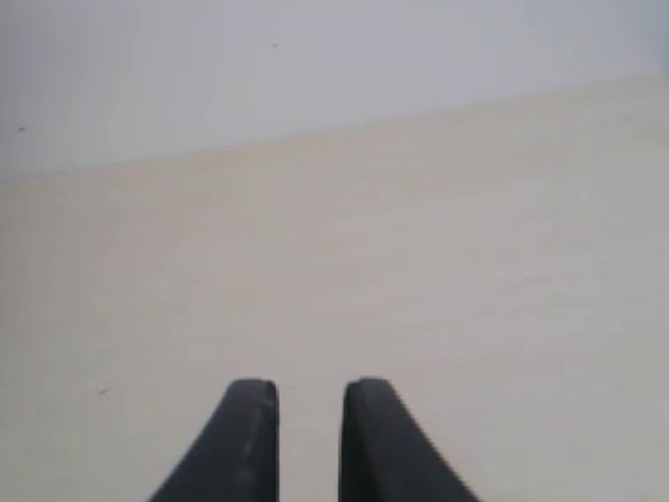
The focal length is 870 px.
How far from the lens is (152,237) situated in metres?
0.601

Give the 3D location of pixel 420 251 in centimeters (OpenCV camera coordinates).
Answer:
(5.4, 0.0, 55.3)

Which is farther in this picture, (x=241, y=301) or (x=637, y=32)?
(x=637, y=32)

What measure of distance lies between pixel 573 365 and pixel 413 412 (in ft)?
0.282

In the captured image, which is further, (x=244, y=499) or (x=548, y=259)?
(x=548, y=259)

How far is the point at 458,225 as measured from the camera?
0.577 m

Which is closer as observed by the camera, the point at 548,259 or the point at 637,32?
the point at 548,259

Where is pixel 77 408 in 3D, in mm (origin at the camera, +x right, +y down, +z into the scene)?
(-132, 80, 452)

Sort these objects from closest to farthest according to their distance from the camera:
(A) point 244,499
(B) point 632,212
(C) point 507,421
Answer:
(A) point 244,499, (C) point 507,421, (B) point 632,212

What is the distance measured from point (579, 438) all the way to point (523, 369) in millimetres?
52

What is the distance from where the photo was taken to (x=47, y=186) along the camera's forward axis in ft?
2.269

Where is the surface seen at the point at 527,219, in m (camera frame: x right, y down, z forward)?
(0.126, -0.021, 0.576)

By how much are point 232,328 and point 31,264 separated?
171mm

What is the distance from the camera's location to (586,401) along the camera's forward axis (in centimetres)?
42.3

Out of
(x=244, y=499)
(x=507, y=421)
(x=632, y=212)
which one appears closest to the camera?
(x=244, y=499)

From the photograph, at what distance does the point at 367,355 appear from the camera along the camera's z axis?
46.8 centimetres

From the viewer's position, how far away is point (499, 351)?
462 millimetres

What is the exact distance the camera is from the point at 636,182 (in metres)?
0.606

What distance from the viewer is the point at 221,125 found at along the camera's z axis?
71.4 centimetres

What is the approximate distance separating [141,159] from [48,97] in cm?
8.8

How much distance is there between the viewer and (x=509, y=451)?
1.314 ft

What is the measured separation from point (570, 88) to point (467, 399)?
411mm

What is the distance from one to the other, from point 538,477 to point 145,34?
0.446 metres
